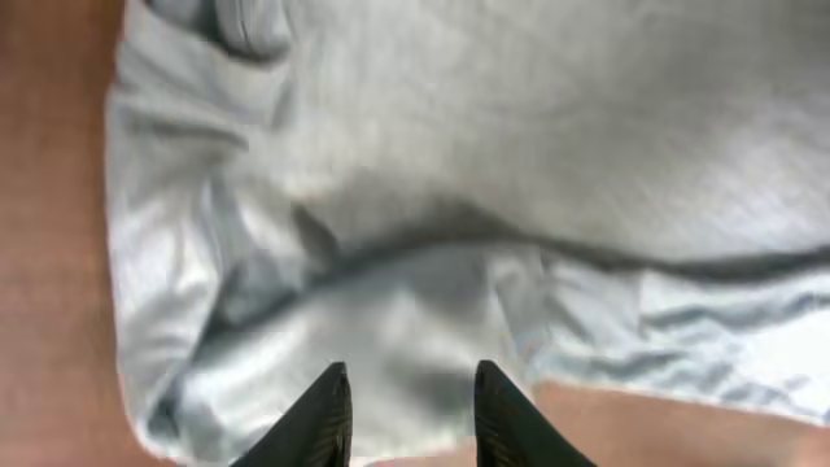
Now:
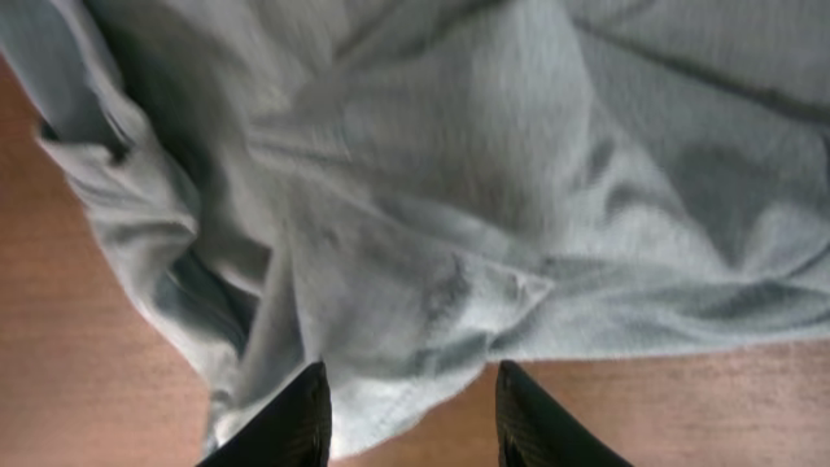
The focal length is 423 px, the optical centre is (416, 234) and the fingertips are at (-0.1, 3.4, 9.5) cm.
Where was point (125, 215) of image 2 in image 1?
[192, 113]
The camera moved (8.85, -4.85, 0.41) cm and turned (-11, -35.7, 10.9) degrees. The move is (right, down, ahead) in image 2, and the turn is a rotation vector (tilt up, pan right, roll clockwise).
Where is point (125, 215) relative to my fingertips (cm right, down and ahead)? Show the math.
Match in image 1: (192, 113)
Lens distortion: small
Without the rotation = (192, 113) rotated by (11, 35.7, -10.9) degrees = (444, 58)
Parallax in x = 444 - 125 = 319 px
Pixels from centre = 444 - 416 = 28 px
Depth = (focal length × move right - pixels from centre × move ahead) / parallax = (423 × 8.85 - 28 × 0.41) / 319 = (3743.55 - 11.48) / 319 = 3732.07 / 319 = 11.7 cm
Right of the camera ≈ -8.2 cm
Down from the camera ≈ -0.5 cm
From the fingertips = (right, down, depth) - fingertips = (-8.2, -0.5, 11.7) - (-0.1, 3.4, 9.5) = (-8.1, -3.9, 2.2) cm
Between the fingers? no
